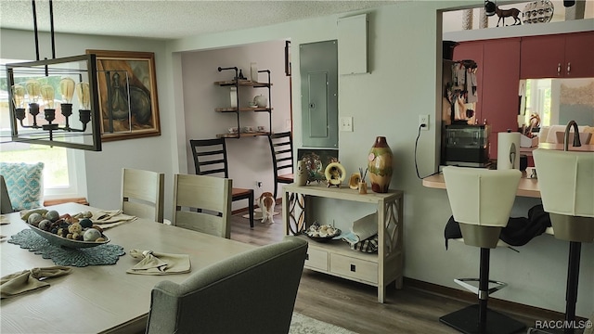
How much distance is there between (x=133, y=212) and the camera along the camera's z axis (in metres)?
2.85

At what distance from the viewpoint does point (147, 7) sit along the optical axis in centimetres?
315

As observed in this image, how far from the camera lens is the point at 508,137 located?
2930mm

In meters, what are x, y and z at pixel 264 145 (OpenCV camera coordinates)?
(-0.42, -0.29, 6.16)

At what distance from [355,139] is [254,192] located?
8.95ft

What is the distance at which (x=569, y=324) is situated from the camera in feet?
8.29

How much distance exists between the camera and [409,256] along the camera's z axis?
349cm

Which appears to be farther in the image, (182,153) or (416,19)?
(182,153)

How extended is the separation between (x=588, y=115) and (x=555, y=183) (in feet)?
10.4

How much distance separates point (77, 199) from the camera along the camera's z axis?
14.5ft

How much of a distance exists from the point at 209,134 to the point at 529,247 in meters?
3.61

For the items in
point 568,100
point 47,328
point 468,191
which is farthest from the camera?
point 568,100

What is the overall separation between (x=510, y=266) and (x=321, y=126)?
5.63 ft

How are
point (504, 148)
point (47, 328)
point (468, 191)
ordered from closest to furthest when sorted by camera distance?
point (47, 328) → point (468, 191) → point (504, 148)

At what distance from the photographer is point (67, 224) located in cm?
204

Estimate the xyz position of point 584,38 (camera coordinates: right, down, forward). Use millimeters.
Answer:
(2863, -1281, 4664)

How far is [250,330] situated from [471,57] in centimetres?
503

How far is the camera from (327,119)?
148 inches

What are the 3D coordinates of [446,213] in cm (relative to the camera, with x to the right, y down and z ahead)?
(104, 33, 326)

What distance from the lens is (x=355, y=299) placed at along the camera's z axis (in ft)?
10.9

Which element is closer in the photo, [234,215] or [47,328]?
[47,328]

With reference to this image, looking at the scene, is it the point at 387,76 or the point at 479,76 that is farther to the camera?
the point at 479,76

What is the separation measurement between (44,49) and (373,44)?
112 inches
